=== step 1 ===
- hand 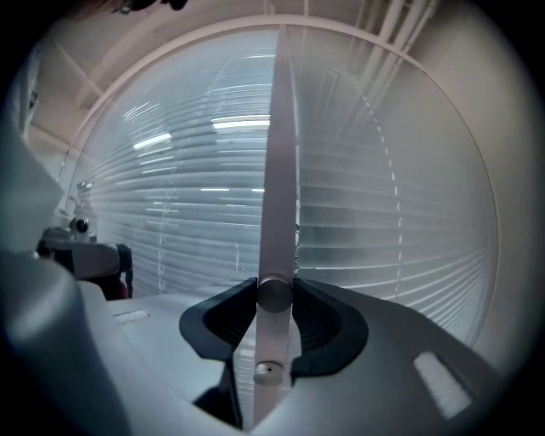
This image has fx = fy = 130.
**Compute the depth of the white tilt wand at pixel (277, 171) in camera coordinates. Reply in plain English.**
Looks like 4.4 inches.

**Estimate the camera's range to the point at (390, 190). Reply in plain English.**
5.7 inches from the camera.

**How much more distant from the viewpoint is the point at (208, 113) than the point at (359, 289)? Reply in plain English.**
About 2.2 inches further away.

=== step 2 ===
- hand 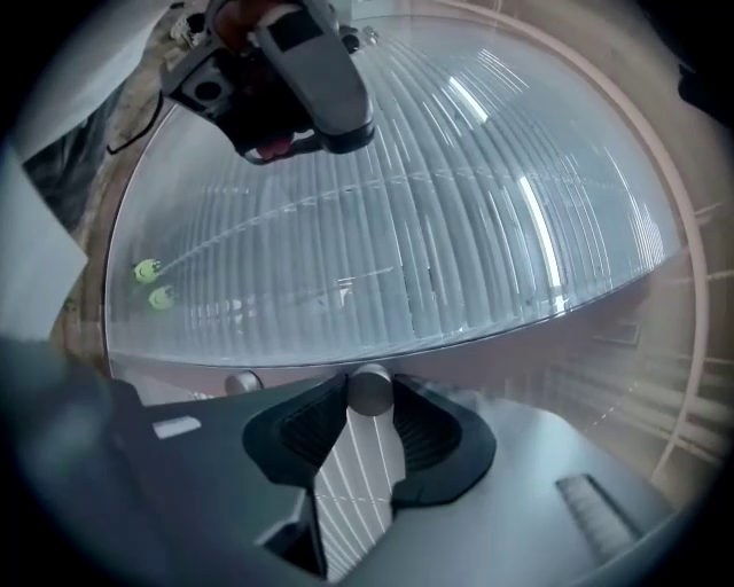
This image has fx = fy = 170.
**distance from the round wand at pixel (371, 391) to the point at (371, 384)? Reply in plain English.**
Just about 0.2 inches.

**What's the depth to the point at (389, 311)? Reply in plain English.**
Its depth is about 5.6 inches.

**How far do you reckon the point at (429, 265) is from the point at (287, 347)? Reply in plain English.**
It comes to 5.7 inches.

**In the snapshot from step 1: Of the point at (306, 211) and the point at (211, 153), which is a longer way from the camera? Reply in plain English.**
The point at (211, 153), by depth.

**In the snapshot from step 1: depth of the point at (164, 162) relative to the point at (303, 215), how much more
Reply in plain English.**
1.2 inches more distance.

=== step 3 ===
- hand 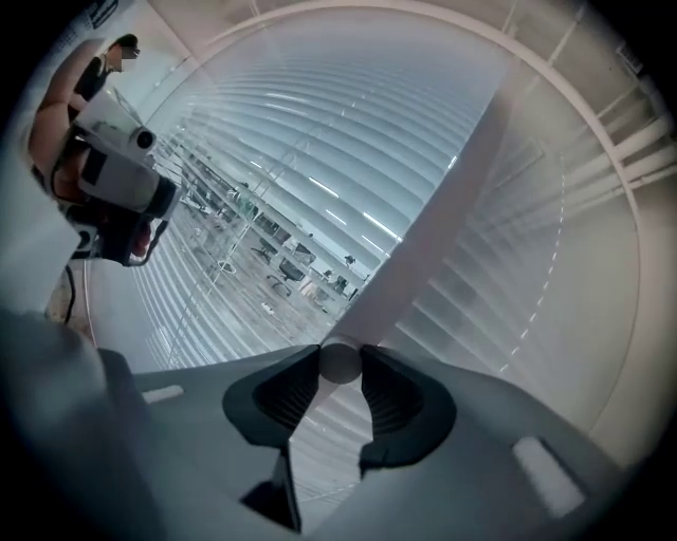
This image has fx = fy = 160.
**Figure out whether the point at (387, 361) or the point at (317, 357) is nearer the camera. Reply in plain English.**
The point at (387, 361).

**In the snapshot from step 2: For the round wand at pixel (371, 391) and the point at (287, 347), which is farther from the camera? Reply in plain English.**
The point at (287, 347), by depth.

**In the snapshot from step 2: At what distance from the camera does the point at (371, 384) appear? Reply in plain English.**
It's roughly 4.1 inches from the lens.

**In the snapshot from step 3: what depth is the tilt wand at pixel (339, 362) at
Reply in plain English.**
About 3.7 inches.

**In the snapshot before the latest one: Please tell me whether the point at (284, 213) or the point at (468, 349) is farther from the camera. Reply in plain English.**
I'd go with the point at (284, 213).

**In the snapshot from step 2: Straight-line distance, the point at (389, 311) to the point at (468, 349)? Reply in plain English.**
About 2.6 inches apart.

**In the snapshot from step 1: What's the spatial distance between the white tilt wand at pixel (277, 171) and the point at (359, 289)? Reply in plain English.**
roughly 6.7 inches

